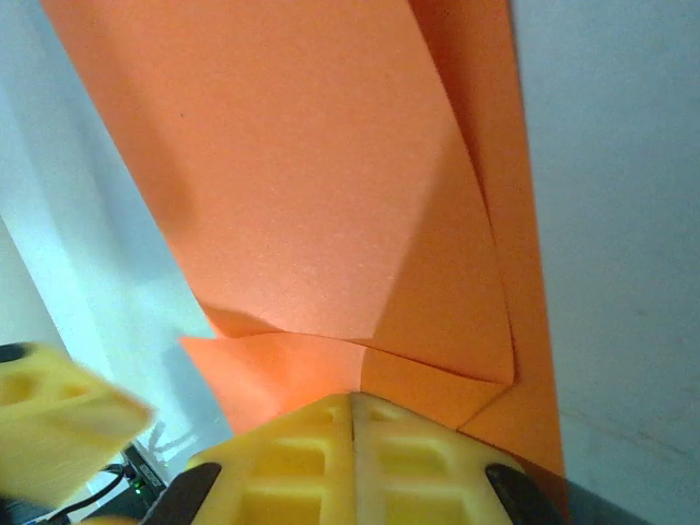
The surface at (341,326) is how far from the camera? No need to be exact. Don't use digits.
nine centimetres
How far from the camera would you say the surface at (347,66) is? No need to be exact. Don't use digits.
six centimetres
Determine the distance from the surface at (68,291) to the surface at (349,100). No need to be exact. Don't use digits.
thirty-eight centimetres
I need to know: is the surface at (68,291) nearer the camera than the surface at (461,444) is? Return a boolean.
false
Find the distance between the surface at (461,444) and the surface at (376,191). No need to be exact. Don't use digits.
four centimetres
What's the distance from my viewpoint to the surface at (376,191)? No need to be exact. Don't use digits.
seven centimetres
